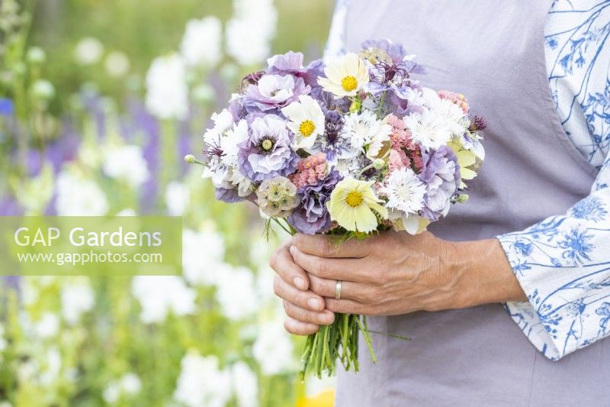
**Tell me how wide the bouquet of flowers at pixel (343, 156) is. (in inches)**
8.5 in

